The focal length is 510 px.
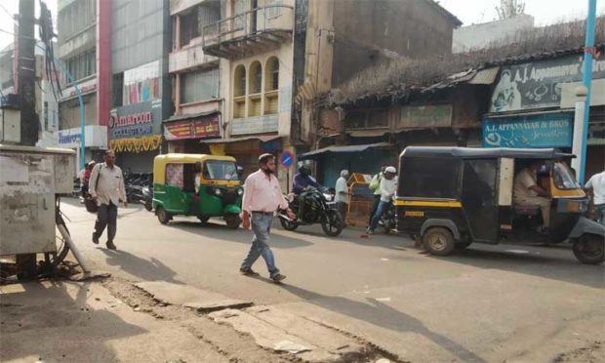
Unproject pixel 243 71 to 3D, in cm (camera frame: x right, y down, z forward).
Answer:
(-282, -524, 2423)

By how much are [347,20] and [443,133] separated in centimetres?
782

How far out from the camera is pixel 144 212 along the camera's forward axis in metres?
17.9

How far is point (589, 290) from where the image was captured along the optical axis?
6445 mm

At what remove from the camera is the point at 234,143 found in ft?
77.7

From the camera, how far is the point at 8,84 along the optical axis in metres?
33.5

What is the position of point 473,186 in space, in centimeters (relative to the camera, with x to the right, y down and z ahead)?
(299, 9, 886)

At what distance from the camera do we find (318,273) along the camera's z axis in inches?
285

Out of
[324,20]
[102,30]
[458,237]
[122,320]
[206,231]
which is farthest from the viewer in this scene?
[102,30]

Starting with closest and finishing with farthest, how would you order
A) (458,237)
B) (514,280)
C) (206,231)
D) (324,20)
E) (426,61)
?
(514,280) < (458,237) < (206,231) < (426,61) < (324,20)

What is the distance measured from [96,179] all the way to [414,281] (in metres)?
5.82

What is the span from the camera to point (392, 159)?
18.0 meters

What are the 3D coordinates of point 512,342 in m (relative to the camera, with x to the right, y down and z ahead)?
(1.82, 1.39, 4.40)

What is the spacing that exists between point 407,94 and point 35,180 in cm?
1291

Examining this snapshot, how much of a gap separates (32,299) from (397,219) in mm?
6303

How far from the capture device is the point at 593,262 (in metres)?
8.30

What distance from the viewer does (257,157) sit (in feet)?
78.5

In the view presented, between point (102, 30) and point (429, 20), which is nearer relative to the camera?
point (429, 20)

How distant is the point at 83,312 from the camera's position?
496 centimetres

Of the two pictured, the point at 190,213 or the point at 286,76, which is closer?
the point at 190,213

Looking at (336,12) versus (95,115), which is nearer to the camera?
(336,12)

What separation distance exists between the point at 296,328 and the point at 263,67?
62.8 ft

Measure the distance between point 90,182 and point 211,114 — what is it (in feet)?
54.1
